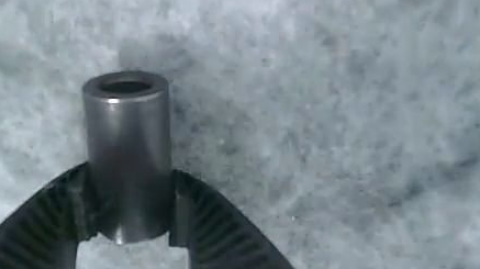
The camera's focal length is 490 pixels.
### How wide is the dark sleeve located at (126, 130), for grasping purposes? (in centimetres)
1.8

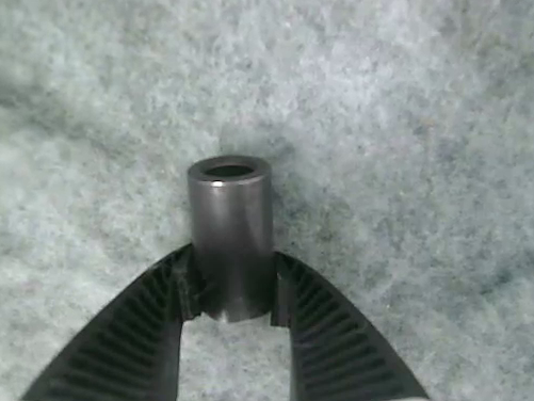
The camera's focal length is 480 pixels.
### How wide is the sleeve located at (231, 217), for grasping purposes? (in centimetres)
1.8

